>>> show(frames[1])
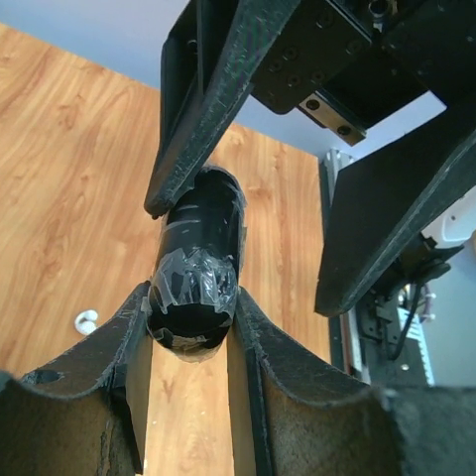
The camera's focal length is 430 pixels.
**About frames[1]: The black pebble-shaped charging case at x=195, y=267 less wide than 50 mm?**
Yes

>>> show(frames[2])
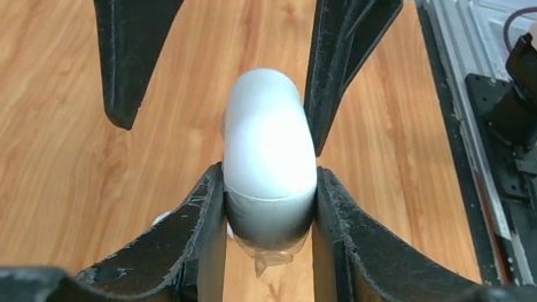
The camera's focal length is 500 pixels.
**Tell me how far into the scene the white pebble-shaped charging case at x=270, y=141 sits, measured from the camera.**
125 mm

